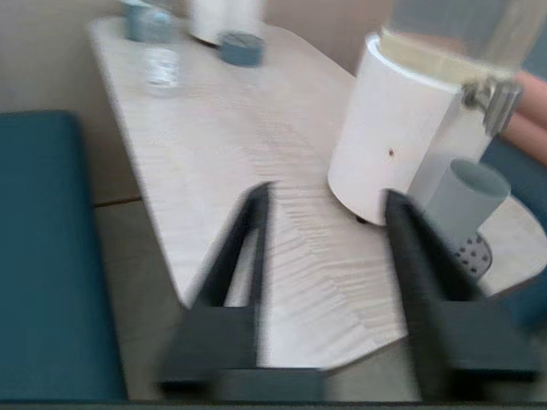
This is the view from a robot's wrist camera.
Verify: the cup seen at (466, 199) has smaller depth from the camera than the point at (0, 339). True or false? True.
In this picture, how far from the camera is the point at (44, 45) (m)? 1.176 meters.
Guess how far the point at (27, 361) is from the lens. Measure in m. 0.622 meters.
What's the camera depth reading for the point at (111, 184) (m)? 1.601 meters.
